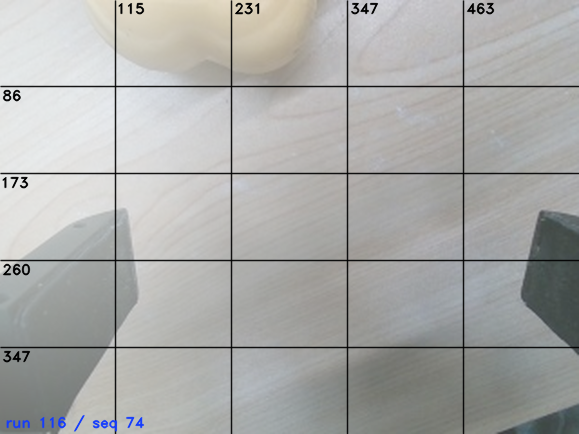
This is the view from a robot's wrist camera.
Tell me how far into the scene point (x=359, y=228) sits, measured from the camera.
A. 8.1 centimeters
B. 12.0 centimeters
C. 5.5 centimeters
B. 12.0 centimeters
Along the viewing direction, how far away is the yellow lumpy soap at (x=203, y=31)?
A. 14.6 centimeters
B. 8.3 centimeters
B. 8.3 centimeters
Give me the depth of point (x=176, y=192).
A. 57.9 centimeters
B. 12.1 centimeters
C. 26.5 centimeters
B. 12.1 centimeters
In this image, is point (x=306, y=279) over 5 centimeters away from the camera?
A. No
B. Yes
B. Yes
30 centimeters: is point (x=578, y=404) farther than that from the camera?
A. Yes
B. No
B. No
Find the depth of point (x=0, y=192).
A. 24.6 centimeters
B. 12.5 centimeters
B. 12.5 centimeters
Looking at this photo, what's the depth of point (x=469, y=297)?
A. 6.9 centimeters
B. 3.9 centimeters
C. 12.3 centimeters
C. 12.3 centimeters
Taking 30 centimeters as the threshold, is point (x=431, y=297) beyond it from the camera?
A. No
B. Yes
A. No
